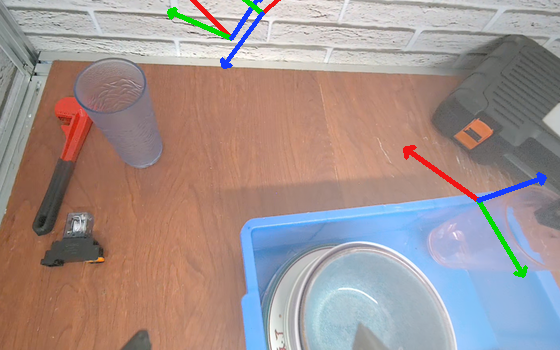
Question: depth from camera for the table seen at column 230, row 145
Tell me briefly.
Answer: Somewhere near 47 cm.

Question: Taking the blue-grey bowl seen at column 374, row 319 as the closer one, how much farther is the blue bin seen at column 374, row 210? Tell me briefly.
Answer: Depth difference is 5 cm.

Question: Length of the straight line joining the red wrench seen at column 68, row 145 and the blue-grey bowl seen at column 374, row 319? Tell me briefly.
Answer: I get 49 cm.

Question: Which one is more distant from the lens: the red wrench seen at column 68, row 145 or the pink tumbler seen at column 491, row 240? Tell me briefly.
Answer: The red wrench is further.

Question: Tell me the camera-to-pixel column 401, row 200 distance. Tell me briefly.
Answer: About 49 cm.

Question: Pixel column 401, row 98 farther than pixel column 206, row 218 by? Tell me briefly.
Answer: About 19 cm further away.

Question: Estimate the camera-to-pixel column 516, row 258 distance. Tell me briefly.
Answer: Maybe 31 cm.

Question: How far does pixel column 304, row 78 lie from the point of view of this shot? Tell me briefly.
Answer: I'd say 57 cm.

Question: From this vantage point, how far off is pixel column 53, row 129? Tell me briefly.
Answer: Close to 42 cm.

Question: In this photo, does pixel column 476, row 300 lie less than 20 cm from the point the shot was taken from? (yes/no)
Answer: no

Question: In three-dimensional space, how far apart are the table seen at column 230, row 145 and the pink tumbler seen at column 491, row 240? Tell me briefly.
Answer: Estimated: 38 cm.

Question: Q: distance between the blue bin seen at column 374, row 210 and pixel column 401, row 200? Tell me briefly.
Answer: My estimate is 16 cm.

